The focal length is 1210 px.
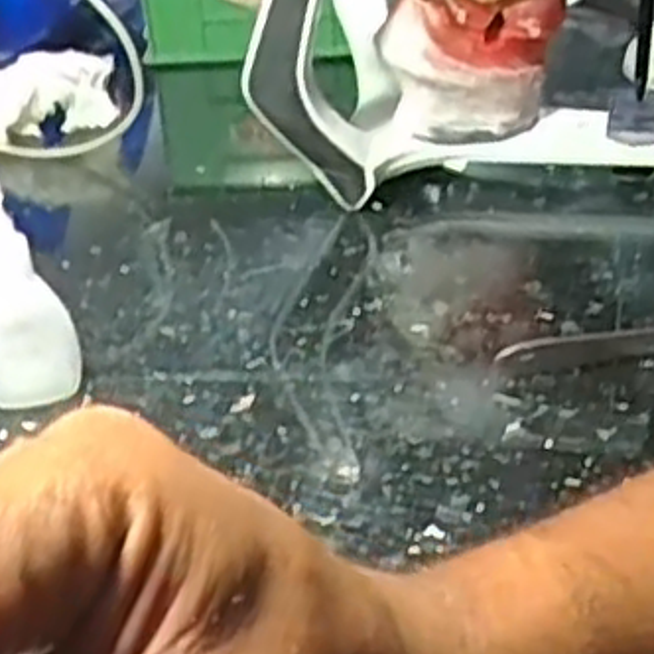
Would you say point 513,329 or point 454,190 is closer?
point 513,329

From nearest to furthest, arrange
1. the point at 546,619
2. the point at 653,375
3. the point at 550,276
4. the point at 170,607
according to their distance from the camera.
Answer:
the point at 170,607
the point at 546,619
the point at 653,375
the point at 550,276

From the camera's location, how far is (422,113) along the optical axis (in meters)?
0.54

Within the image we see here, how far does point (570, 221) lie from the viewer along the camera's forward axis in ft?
1.85

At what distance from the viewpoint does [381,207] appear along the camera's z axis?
55.7cm

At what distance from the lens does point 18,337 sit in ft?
1.38

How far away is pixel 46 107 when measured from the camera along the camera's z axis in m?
0.65

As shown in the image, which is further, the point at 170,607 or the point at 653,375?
the point at 653,375

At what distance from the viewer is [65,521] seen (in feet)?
0.53

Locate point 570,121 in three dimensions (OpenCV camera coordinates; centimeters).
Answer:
(11.1, -9.4, 55.9)

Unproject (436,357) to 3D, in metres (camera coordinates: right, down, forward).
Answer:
(0.040, 0.011, 0.446)

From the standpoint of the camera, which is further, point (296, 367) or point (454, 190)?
point (454, 190)

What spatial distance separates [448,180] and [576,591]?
360 mm

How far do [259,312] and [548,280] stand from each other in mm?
116

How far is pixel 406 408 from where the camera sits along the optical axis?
0.42 meters

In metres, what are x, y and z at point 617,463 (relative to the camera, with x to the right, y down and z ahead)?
(0.094, 0.044, 0.391)

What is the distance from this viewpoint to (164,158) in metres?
0.78

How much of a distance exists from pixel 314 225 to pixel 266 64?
7.6cm

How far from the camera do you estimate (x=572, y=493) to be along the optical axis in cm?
38.0

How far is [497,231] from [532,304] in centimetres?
10.1

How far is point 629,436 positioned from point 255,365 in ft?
0.45

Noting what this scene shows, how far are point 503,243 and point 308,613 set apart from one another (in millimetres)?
405

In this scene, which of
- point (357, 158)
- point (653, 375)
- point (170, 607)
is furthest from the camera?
point (357, 158)
